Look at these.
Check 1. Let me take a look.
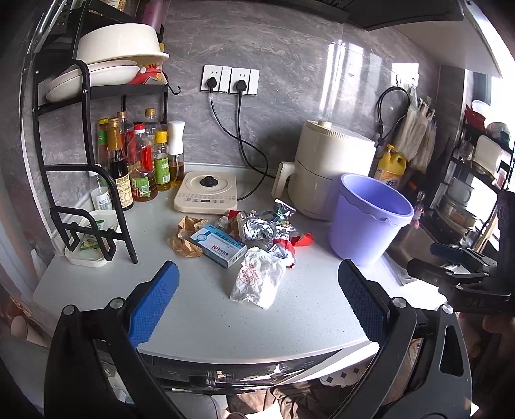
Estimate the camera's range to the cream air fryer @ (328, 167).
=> Roughly 46.7 centimetres.
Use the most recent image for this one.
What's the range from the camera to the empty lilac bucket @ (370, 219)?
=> Roughly 33.4 centimetres.
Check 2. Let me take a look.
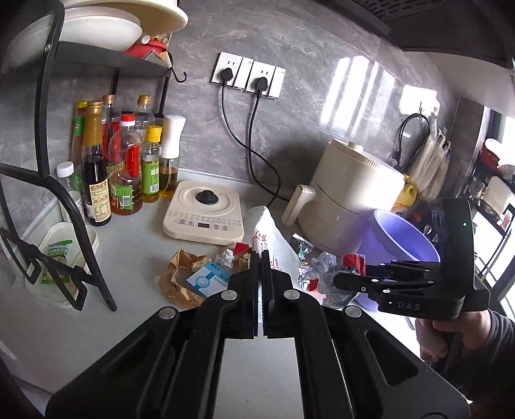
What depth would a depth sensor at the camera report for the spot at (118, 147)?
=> Roughly 30.9 centimetres.
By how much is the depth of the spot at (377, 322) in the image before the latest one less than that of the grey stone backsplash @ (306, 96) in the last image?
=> 40.9 centimetres.
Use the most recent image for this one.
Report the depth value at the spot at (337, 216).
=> Roughly 41.7 centimetres.
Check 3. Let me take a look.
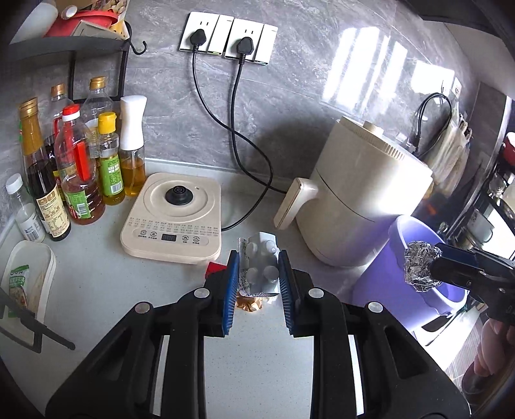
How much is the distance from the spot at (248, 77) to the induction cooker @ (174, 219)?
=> Roughly 30.8 centimetres.
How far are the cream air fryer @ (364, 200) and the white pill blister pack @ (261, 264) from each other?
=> Roughly 23.0 centimetres.
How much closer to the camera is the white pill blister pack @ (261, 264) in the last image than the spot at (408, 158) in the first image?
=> 51.6 centimetres.
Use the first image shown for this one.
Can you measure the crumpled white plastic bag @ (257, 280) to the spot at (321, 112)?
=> Roughly 57.9 centimetres.
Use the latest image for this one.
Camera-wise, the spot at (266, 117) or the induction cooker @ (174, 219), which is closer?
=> The induction cooker @ (174, 219).
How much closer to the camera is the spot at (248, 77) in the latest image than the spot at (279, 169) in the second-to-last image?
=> 24.8 centimetres.
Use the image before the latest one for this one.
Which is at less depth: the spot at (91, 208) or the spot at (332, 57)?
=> The spot at (91, 208).
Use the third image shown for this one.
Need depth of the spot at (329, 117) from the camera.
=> Roughly 40.7 centimetres.
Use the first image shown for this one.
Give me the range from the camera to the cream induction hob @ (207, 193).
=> Roughly 54.9 centimetres.
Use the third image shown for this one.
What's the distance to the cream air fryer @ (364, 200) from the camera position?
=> Roughly 27.4 centimetres.
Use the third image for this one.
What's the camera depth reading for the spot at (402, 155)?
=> Roughly 22.3 centimetres.
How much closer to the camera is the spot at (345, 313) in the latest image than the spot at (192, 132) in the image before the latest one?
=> 41.8 centimetres.
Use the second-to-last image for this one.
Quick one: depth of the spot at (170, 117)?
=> Roughly 38.6 centimetres.
